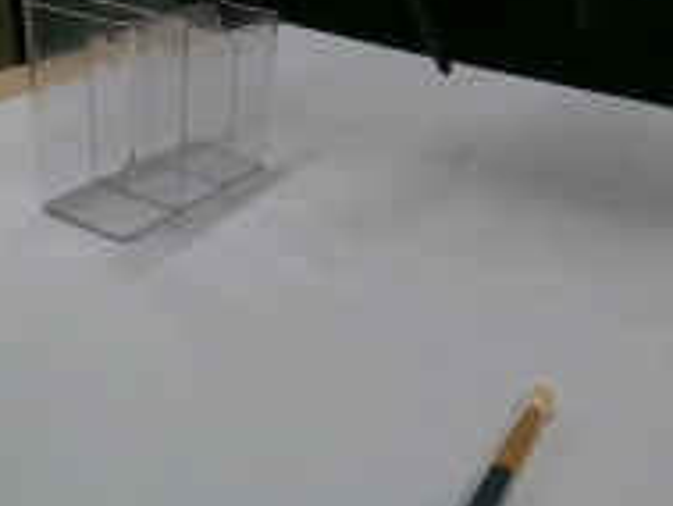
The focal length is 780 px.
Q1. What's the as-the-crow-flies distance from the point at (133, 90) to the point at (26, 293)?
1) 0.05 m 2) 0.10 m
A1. 2)

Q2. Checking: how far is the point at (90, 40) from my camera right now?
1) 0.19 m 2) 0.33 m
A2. 2)

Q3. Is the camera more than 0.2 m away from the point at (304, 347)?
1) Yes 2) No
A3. 1)

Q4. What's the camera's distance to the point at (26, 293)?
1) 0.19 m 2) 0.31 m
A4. 2)

